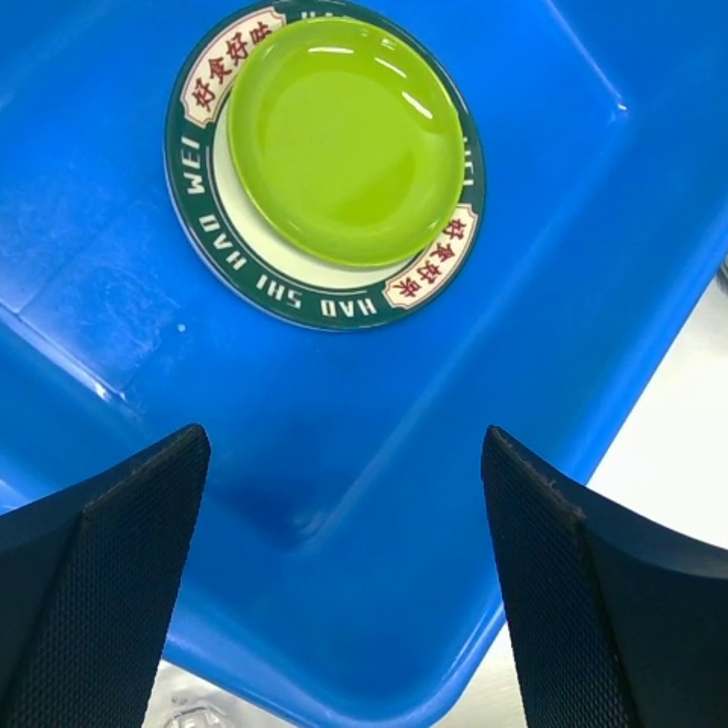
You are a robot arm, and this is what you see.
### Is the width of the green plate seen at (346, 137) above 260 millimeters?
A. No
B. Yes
A. No

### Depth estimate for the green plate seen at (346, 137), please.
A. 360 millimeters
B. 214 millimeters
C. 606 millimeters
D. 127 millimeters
A. 360 millimeters

